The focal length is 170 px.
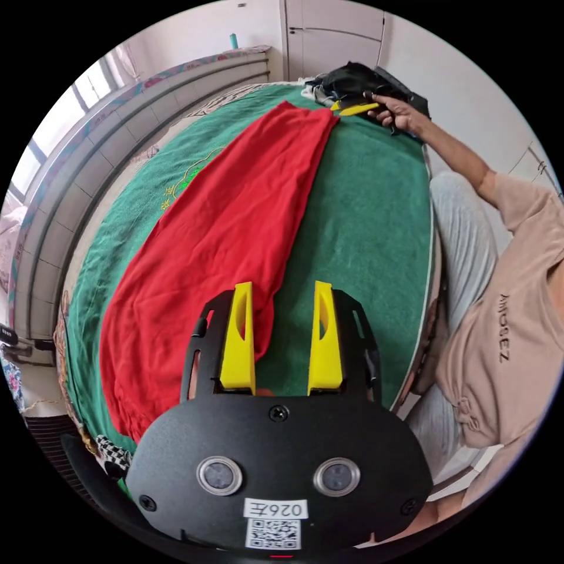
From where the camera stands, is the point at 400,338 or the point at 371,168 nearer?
the point at 400,338

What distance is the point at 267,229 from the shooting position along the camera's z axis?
27.6cm

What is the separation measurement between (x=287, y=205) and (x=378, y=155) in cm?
37.1

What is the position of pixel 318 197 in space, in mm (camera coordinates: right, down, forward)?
(74, -194, 319)

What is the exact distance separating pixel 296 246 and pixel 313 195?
0.131m

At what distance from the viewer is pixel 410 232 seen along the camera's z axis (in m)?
0.291

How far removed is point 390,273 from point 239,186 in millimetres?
359

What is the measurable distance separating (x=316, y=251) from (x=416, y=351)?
0.885 feet

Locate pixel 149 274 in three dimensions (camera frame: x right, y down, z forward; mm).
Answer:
(-268, -28, 266)

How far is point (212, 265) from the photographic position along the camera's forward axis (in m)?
0.274

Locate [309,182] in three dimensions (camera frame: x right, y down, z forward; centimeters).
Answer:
(5.6, -22.8, 31.5)

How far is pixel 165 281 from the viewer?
0.259 meters

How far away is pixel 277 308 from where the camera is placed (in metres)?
0.268

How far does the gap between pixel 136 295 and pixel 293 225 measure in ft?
1.139

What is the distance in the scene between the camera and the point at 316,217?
12.09 inches

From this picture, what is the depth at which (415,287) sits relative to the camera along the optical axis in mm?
265

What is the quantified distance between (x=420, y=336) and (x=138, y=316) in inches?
21.40

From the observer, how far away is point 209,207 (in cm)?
29.7

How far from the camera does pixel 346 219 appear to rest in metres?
0.303
